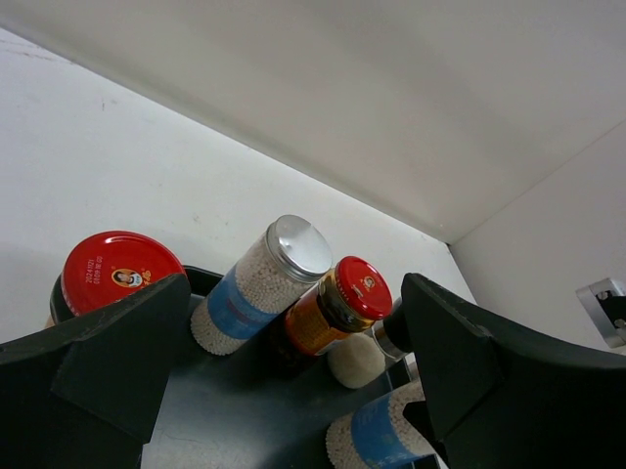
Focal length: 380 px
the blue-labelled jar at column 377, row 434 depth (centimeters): 33
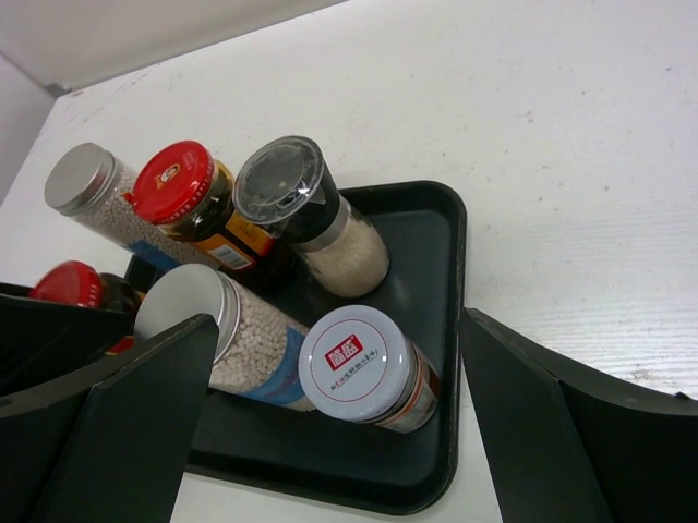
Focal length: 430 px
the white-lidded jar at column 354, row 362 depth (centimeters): 23
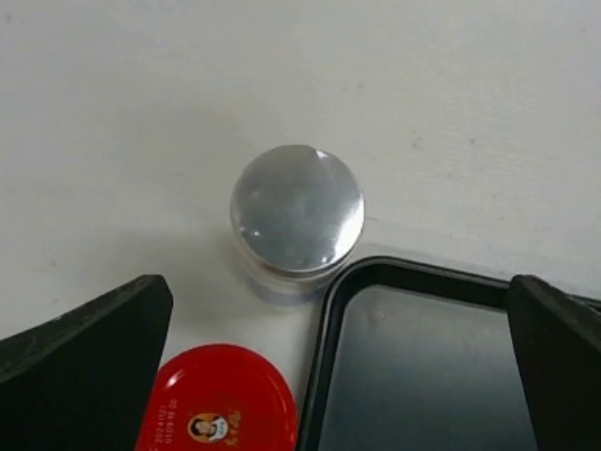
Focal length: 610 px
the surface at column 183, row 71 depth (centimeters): 44
